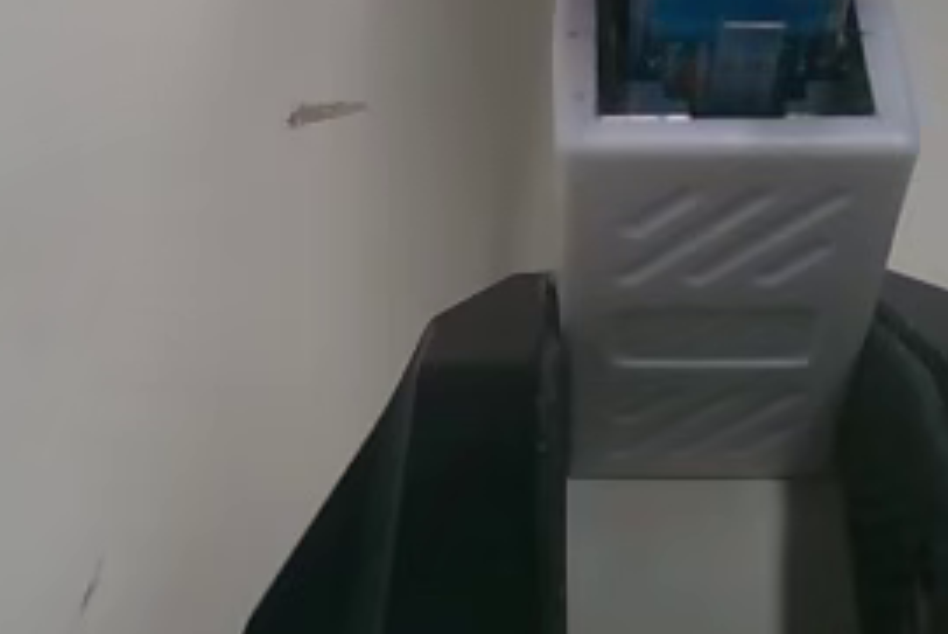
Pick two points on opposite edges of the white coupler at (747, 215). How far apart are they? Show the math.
Real span ≈ 1.9 cm
Endpoints: (564, 215), (897, 215)
Apparent span = 897 − 564 = 333 px
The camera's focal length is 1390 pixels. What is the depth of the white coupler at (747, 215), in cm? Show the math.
Depth = focal length × real span ÷ apparent span = 1390 × 1.9 ÷ 333 = 7.9 cm
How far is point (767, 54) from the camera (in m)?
0.08
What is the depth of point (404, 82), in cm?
13.3
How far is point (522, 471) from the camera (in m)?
0.07
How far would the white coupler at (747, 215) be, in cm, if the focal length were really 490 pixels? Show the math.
Depth = focal length × real span ÷ apparent span = 490 × 1.9 ÷ 333 = 2.8 cm
